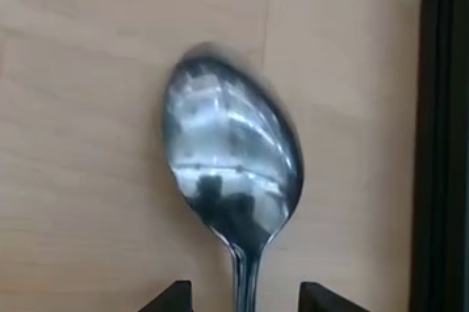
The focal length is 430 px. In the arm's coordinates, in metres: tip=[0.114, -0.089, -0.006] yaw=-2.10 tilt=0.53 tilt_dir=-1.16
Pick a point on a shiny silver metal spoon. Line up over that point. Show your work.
Shiny silver metal spoon: at (233, 147)
Where the gripper would land: (239, 290)
Error right in the picture: about -0.004 m
Error up in the picture: about 0.037 m
Picture right, in the arm's axes = (cos(yaw), sin(yaw)) = (cos(-2.10), sin(-2.10)) = (-0.505, -0.863)
Picture up, in the arm's axes = (-sin(yaw), cos(yaw)) = (0.863, -0.505)
Move = error right * picture right + error up * picture up = -0.004 * (-0.505, -0.863) + 0.037 * (0.863, -0.505) = (0.034, -0.015) m
Target = tip + move = (0.114, -0.089) + (0.034, -0.015) = (0.148, -0.104) m
Length of the move = sqrt(0.034^2 + (-0.015)^2) = 0.037 m
Lined up to begin with (within 0.02 m)? 0.037 >= 0.02, so no
